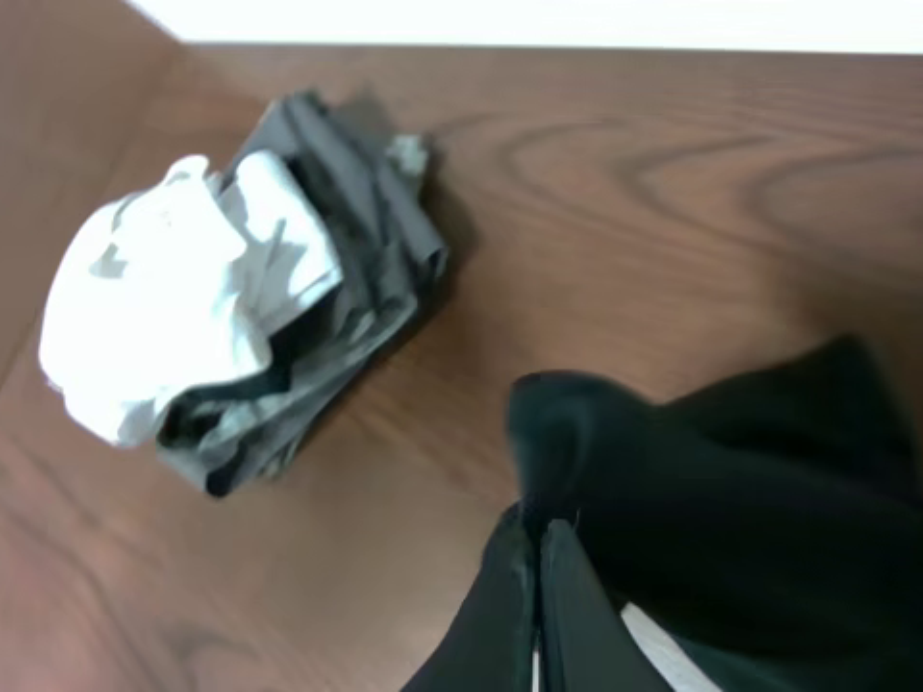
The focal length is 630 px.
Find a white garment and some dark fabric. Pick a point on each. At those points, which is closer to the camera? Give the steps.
White garment: pixel (197, 268), depth: about 41.0 cm
Dark fabric: pixel (764, 448), depth: about 33.0 cm
Compare the depths: 33.0 < 41.0
Closer: dark fabric
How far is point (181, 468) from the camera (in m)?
0.464
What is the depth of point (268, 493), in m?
0.511
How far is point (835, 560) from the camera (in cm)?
28.9
